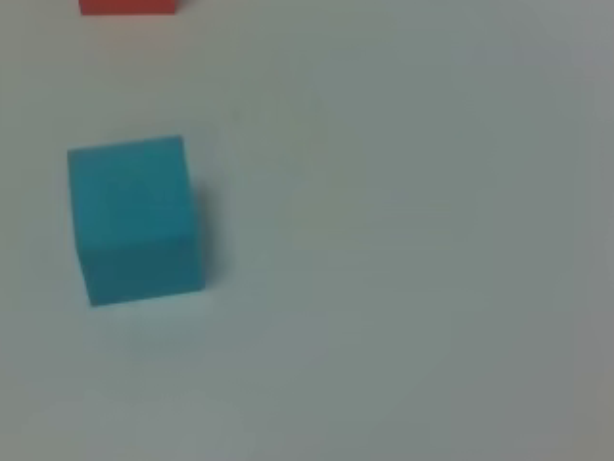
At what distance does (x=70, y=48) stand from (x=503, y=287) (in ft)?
0.642

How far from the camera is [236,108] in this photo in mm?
450

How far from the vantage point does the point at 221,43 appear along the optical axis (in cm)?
47.0

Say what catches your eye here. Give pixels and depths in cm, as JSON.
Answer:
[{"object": "blue cube", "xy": [139, 221], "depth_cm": 37.0}]

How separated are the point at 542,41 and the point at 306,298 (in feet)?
0.503

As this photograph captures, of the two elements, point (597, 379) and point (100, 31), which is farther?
point (100, 31)

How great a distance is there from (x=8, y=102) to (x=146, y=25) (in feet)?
0.218

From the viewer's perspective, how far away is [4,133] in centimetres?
44.0

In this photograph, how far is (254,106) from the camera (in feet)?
1.480

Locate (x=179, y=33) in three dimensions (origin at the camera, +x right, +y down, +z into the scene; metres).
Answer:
(-0.052, -0.080, 0.472)

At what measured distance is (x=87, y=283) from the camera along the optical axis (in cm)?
38.3

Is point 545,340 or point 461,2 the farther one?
point 461,2

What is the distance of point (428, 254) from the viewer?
1.361 ft

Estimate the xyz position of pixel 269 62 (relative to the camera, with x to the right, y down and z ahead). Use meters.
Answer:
(-0.015, -0.067, 0.464)

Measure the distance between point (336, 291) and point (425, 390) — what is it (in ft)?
0.150

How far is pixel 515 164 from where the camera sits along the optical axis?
43.8 cm

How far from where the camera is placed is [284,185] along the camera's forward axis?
43.0cm
